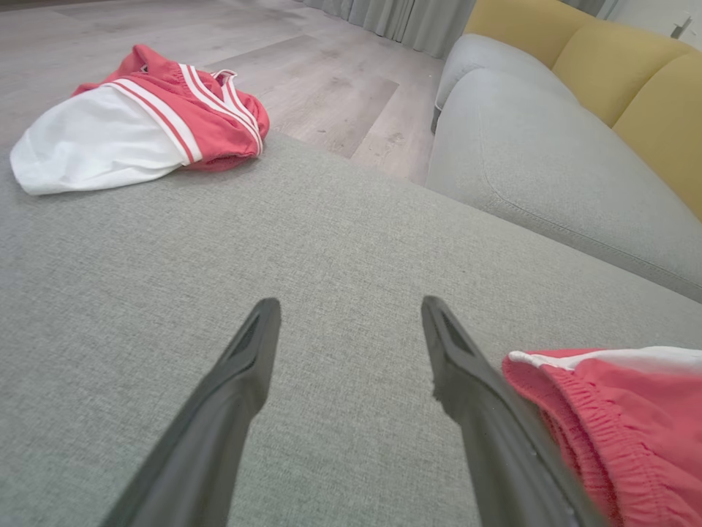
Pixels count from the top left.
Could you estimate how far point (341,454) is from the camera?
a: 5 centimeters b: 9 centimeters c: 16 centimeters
c
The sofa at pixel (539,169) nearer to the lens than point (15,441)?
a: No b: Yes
a
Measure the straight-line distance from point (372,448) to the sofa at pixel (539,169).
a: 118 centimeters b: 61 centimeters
b
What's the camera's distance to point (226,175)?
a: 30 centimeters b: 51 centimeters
a
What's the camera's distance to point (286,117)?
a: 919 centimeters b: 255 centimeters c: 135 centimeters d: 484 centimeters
c
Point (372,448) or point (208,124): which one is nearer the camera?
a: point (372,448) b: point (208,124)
a
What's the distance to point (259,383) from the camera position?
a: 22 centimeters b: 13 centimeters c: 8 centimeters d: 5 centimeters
c
